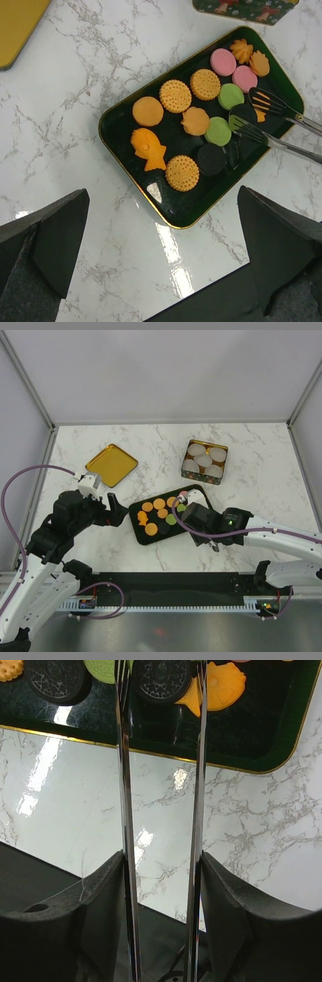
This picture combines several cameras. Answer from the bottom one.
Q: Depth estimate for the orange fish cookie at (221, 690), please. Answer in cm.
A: around 20.7 cm
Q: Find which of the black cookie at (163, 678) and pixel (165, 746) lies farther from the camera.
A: pixel (165, 746)
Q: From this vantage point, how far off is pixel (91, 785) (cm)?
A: around 24.5 cm
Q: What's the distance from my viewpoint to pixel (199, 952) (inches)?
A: around 11.8 in
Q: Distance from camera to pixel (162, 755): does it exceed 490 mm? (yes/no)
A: no
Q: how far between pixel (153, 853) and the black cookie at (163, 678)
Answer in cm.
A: around 15.8 cm
